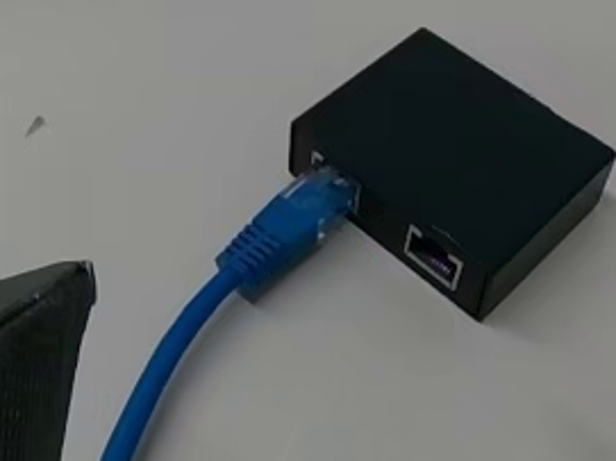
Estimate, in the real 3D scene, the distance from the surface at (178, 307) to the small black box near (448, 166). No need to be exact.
~6 centimetres
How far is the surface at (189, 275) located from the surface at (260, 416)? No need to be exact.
~3 centimetres
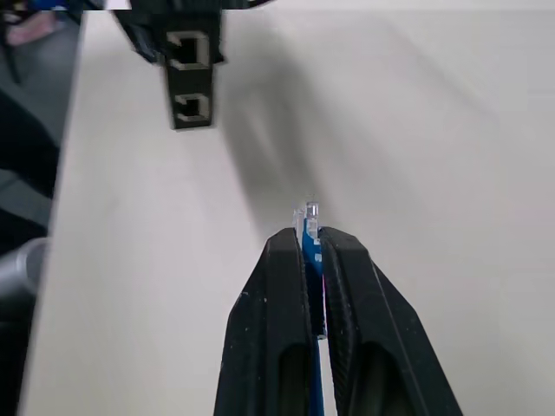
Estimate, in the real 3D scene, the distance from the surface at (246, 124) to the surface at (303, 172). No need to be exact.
~5 centimetres
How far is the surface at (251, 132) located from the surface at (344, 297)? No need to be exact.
~17 centimetres
